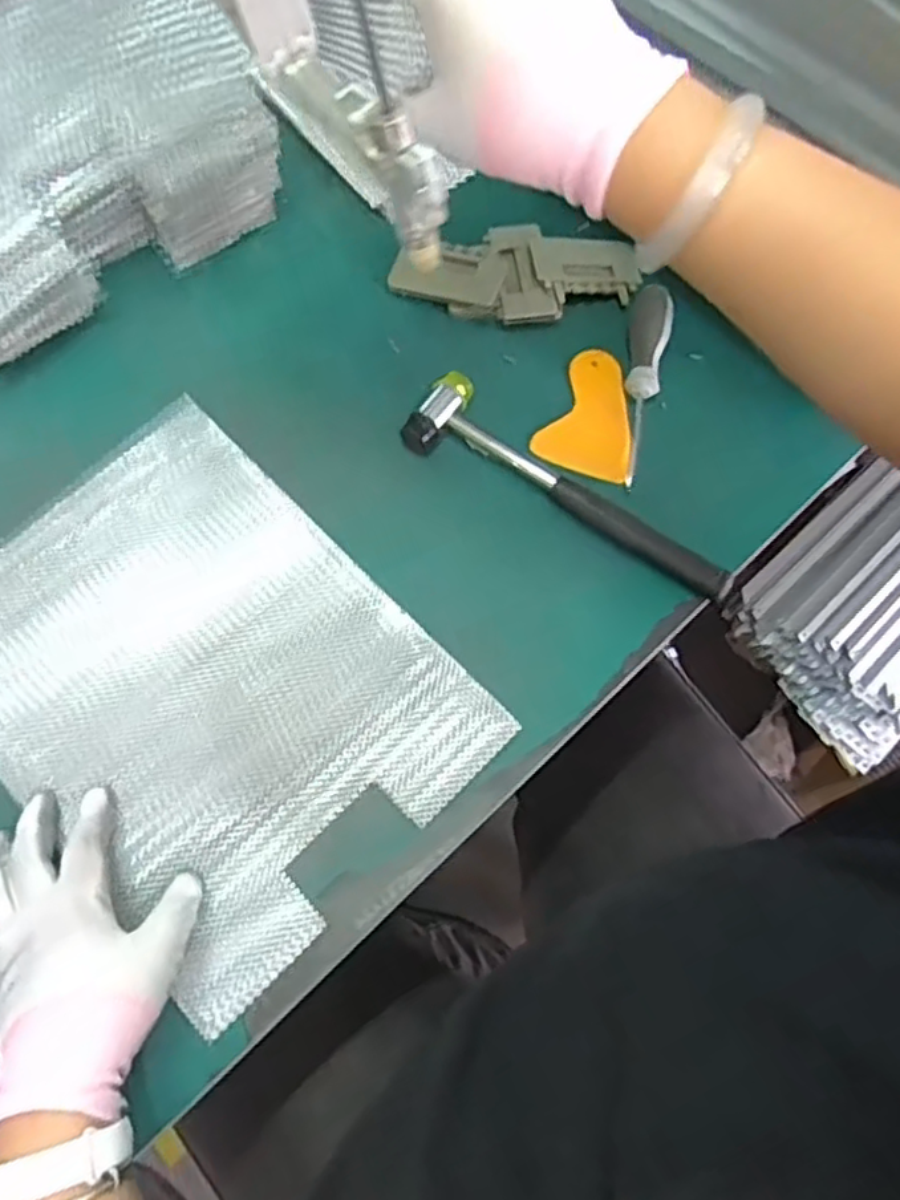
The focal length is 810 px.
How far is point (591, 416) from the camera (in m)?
0.59
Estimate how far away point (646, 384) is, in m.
0.58
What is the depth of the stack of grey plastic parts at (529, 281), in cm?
61.9
